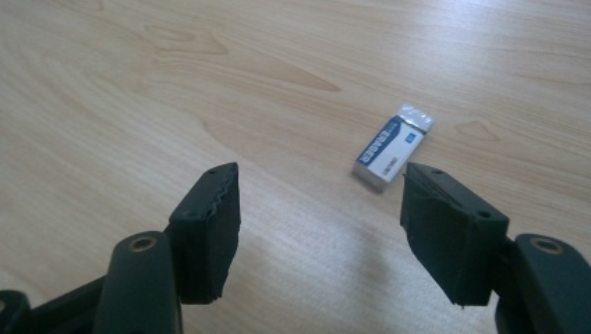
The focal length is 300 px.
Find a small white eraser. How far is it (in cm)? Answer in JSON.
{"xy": [382, 157], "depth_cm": 13.5}
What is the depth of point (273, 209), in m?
0.135
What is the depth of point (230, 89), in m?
0.168
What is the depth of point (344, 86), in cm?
16.8
